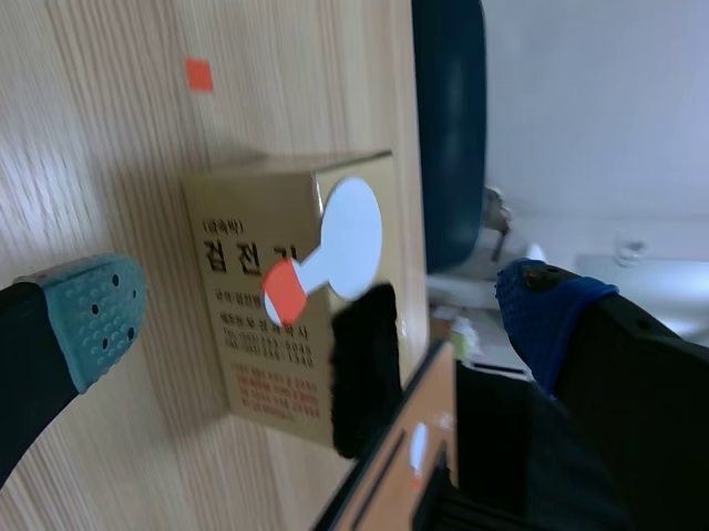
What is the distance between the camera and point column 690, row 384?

0.062m.

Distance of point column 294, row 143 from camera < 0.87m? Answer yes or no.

Yes.

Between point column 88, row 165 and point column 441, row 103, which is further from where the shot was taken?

Point column 441, row 103.

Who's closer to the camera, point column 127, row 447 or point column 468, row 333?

Point column 127, row 447.

